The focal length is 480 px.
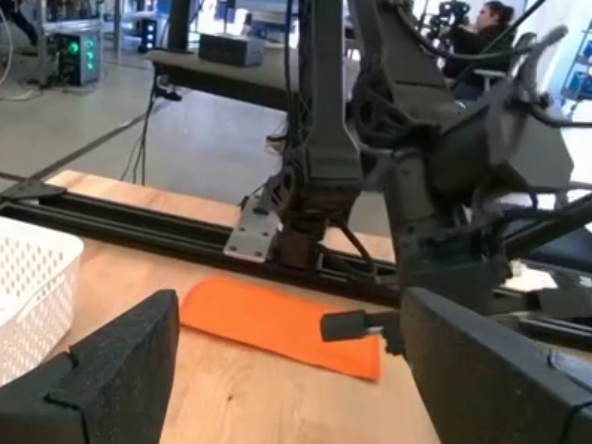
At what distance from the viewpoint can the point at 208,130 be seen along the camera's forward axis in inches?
147.31

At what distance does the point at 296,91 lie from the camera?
1.781ft

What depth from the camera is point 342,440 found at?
0.379 meters

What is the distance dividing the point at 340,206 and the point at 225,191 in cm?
227.4

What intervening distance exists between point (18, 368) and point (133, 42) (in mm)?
5703

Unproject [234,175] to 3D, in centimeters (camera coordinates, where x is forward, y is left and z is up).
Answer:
(301.1, 39.0, 29.4)

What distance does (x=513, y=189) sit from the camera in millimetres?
307

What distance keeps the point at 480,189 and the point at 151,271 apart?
0.356 meters

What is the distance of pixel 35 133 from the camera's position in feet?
10.315

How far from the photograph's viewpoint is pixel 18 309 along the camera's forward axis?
0.310 metres

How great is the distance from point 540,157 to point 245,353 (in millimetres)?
286

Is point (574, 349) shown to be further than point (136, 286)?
Yes

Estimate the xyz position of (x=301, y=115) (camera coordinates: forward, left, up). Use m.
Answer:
(0.515, -0.005, 0.113)

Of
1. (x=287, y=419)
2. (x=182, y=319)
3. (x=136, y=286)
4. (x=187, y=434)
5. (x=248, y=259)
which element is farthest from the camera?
(x=248, y=259)

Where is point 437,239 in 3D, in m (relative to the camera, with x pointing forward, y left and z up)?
(0.330, -0.092, -0.011)

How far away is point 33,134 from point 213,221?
9.979 ft

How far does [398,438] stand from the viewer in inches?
15.48

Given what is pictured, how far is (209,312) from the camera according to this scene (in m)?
0.482

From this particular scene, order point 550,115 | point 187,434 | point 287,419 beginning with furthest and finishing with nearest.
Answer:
point 287,419
point 187,434
point 550,115

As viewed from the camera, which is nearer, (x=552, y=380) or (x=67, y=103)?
(x=552, y=380)

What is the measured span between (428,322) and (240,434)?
310 millimetres

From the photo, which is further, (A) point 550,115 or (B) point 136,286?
(B) point 136,286

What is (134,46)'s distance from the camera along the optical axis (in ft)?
17.619
